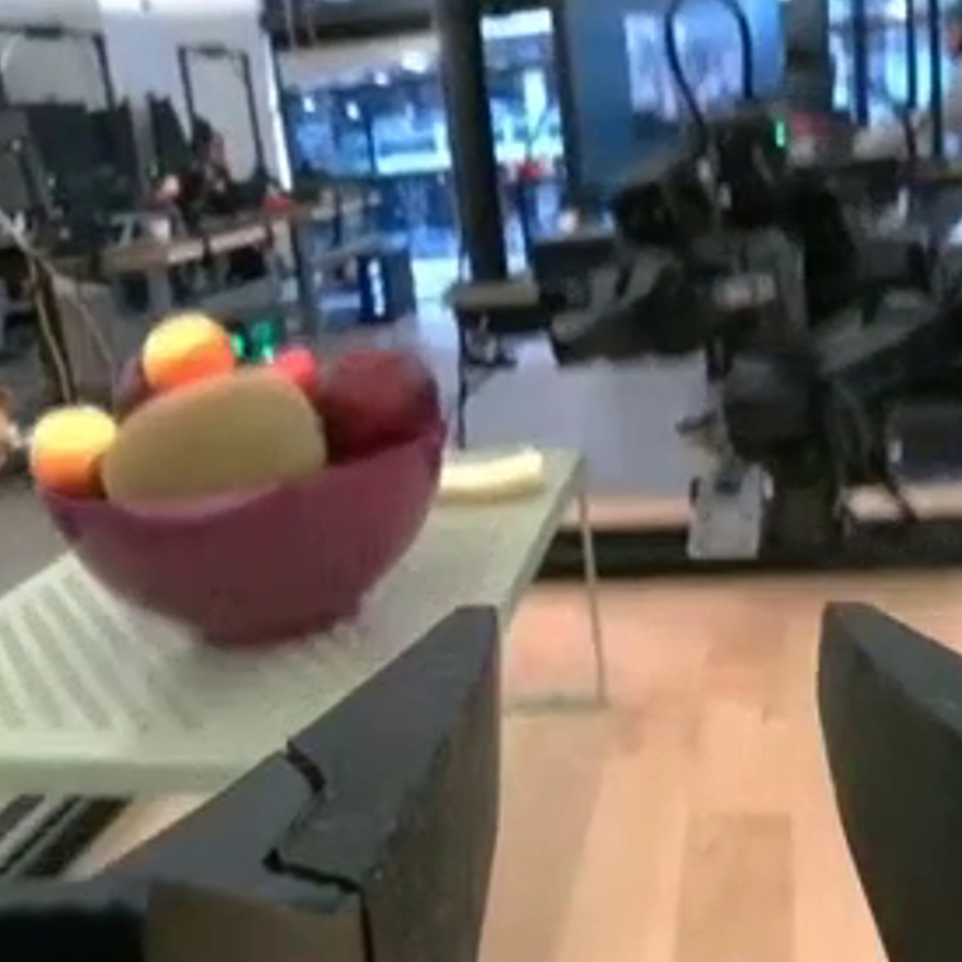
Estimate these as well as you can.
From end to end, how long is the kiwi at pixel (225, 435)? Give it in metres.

0.067 metres

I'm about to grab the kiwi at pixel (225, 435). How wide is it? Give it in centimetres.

3.7 centimetres

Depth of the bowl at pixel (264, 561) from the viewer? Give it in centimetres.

36.2 centimetres

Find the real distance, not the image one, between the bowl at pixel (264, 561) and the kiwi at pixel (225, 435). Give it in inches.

1.7 inches

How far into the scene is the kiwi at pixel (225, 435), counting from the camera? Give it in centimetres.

35.5 centimetres

